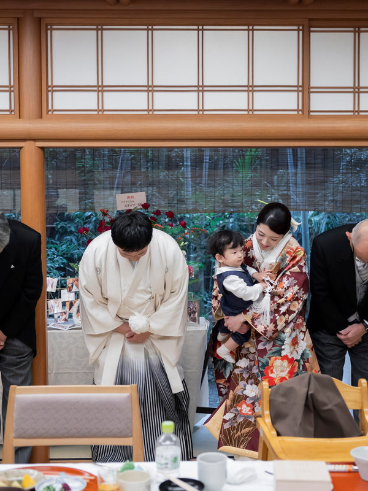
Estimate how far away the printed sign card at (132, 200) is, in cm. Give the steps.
Edge pixels: (116, 202), (146, 199)
True span ≈ 20.5 cm
Span in pixels = √((146 - 116)² + (202 - 199)²) = 30 px
Focal length ≈ 590 px
Distance from the camera = focal length × true span / span in pixels = 590 × 20.5 / 30 = 403.2 cm
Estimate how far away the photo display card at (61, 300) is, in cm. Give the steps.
Edge pixels: (64, 278), (64, 330)
True span ≈ 37.2 cm
Span in pixels = 330 - 278 = 52 px
Distance from the camera = focal length × true span / span in pixels = 590 × 37.2 / 52 = 422.1 cm
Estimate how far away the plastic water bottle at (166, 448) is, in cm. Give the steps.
Edge pixels: (163, 421), (167, 478)
True span ≈ 17.6 cm
Span in pixels = √((167 - 163)² + (478 - 421)²) = 57 px
Distance from the camera = focal length × true span / span in pixels = 590 × 17.6 / 57 = 182.2 cm
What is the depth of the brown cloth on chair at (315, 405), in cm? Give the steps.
Edge pixels: (272, 425), (359, 425)
True span ≈ 34.7 cm
Span in pixels = 359 - 272 = 87 px
Distance from the camera = focal length × true span / span in pixels = 590 × 34.7 / 87 = 235.3 cm
